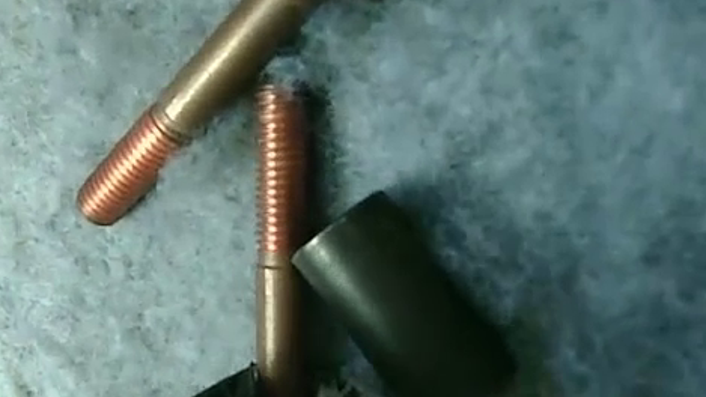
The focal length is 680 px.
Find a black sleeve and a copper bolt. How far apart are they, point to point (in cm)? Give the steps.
Black sleeve: pixel (405, 310), depth ≈ 10.1 cm
Copper bolt: pixel (283, 235), depth ≈ 11.4 cm
Offset in the image plane ≈ 2.2 cm
Depth offset = 11.4 − 10.1 = 1.3 cm
Straight-line distance = √(offset in the image plane² + depth offset²) = √(2.2² + 1.3²) = 2.6 cm
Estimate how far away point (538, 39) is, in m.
0.097
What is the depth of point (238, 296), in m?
0.128
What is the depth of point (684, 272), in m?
0.096
